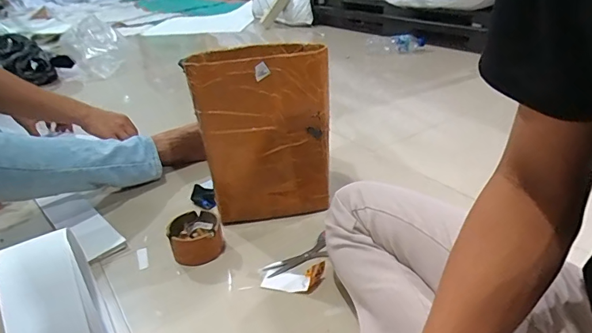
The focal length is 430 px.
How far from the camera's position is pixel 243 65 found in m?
0.637

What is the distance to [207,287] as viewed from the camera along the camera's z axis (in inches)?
24.52

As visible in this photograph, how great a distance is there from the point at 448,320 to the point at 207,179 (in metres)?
0.620

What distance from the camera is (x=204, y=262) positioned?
660mm

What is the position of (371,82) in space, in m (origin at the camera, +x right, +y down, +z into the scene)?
(0.310, -0.342, 1.760)

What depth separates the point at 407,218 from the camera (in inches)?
19.70

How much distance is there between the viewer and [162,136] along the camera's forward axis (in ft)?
2.889

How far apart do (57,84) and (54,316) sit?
53.00 inches

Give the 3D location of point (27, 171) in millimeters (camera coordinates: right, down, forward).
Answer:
(-423, 8, 678)

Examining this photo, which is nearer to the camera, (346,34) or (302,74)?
(302,74)

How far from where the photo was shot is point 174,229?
2.193ft

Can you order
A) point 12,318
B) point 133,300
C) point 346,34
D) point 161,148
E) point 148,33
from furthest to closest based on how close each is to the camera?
point 148,33 → point 346,34 → point 161,148 → point 133,300 → point 12,318

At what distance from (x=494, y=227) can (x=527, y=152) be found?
0.068 meters

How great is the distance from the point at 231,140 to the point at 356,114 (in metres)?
1.173

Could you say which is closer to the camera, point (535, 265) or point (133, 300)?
point (535, 265)

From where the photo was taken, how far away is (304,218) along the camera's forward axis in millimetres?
741

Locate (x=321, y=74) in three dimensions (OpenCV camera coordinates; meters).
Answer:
(0.039, -0.144, 0.676)

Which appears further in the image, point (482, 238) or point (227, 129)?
point (227, 129)

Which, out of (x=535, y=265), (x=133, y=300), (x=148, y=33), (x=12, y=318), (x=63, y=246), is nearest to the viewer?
(x=535, y=265)

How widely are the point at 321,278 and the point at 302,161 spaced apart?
0.196 meters

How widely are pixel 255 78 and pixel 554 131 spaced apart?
429 mm

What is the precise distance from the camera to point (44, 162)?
2.273ft

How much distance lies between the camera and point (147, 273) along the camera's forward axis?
664mm
